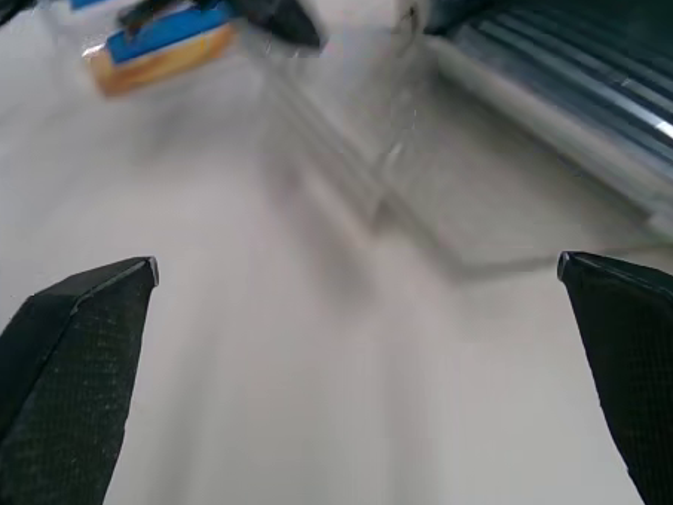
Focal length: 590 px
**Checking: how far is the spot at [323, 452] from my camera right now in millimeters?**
231 mm

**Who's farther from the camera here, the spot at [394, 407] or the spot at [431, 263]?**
the spot at [431, 263]

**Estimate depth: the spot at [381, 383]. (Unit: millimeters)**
249 mm

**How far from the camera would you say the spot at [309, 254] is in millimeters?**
306 mm

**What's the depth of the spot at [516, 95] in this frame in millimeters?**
329 mm

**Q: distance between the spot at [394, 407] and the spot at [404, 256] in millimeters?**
83 mm

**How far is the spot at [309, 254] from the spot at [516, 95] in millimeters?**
149 mm

